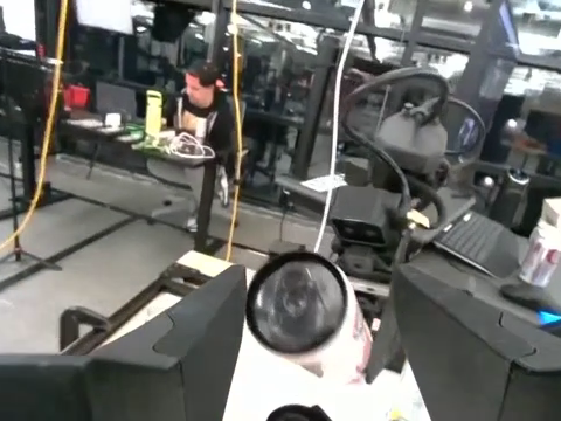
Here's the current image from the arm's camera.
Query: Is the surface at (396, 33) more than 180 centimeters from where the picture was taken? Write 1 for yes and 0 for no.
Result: 1
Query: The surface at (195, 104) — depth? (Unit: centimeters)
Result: 232.2 centimeters
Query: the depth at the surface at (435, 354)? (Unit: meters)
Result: 0.081 meters
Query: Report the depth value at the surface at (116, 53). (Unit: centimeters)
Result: 318.3 centimeters
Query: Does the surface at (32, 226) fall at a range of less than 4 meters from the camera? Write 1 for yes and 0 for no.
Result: 1
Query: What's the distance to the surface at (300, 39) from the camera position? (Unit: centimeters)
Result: 309.0 centimeters
